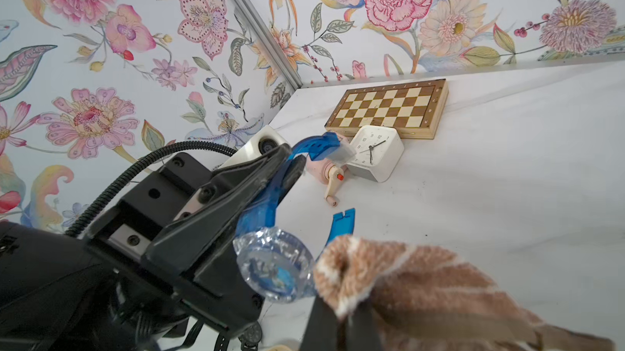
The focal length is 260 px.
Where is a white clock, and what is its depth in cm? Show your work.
Position in the image: (376, 144)
Edge pixels: (368, 179), (382, 126)
Span in the image = √((382 - 368)² + (179 - 126)²) = 55 px
Physical span ≈ 9.5 cm
Depth = focal length × physical span / span in the image = 260 × 9.5 / 55 = 44.9 cm
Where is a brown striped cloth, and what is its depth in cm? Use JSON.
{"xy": [363, 269], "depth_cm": 7.6}
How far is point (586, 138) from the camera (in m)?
0.330
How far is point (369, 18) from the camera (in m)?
0.614
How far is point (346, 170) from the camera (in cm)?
49.4
